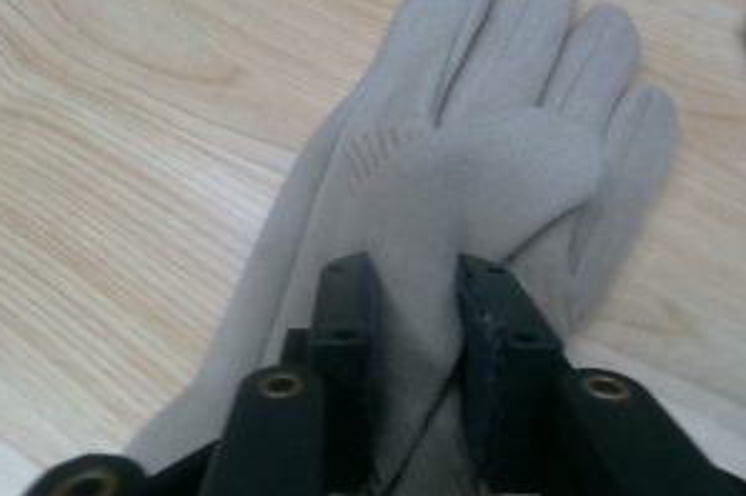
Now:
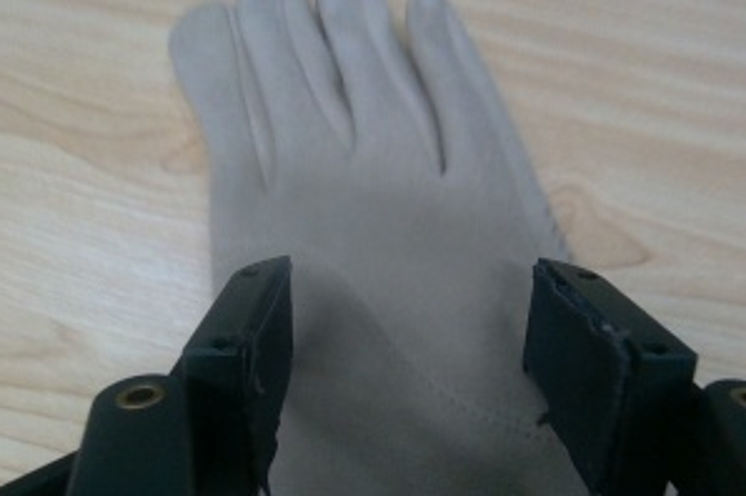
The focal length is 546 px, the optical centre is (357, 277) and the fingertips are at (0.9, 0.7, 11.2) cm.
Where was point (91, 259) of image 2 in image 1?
[690, 240]
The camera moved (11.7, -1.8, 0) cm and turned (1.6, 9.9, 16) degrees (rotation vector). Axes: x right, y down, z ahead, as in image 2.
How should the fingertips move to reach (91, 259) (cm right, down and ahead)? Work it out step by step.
Match in image 1: (690, 240)
Lens distortion: small
Corrected for the turn = (690, 240) rotated by (-1.6, -9.9, -16) degrees = (554, 187)
Parallax in x = 554 − 91 = 463 px
Pixels from centre = 554 − 357 = 197 px
Depth = (focal length × move right − pixels from centre × move ahead) / parallax = (546 × 11.7 − 197 × 0) / 463 = (6388.2 − 0) / 463 = 6388.2 / 463 = 13.8 cm
Right of the camera = (x − centre x) × depth / focal length = (91 − 357) × 13.8 / 546 = -6.7 cm
Down from the camera = (y − centre y) × depth / focal length = (259 − 277) × 13.8 / 546 = -0.5 cm
Offset = (right, down, depth) − fingertips = (-6.7, -0.5, 13.8) − (0.9, 0.7, 11.2) = (-7.6, -1.2, 2.6) cm
Would closing now pinch that exact spot? no
